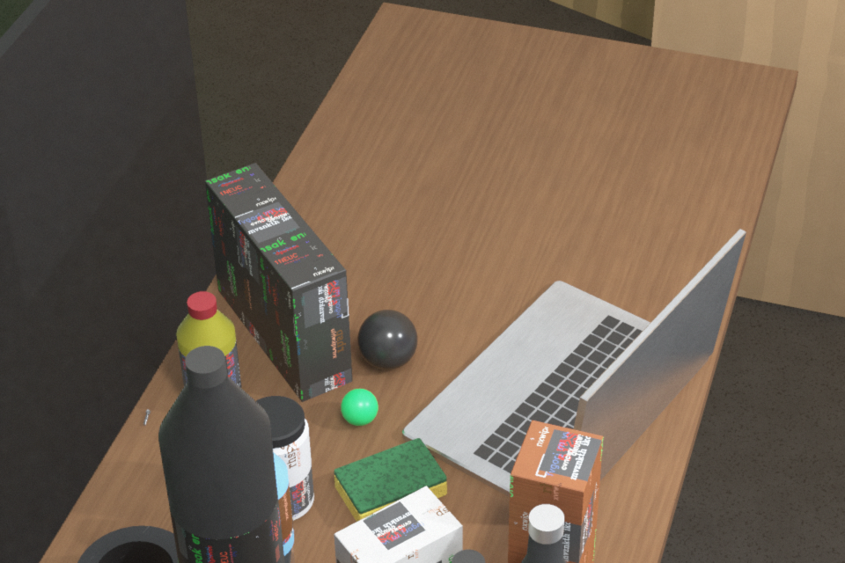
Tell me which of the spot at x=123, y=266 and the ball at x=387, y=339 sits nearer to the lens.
It's the ball at x=387, y=339.
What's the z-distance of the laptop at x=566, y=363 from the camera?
Depth: 197 cm.
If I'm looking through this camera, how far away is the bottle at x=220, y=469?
Depth: 137 cm.
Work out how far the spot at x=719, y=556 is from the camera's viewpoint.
Around 299 cm.
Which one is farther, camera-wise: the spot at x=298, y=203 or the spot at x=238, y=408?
The farther one is the spot at x=298, y=203.
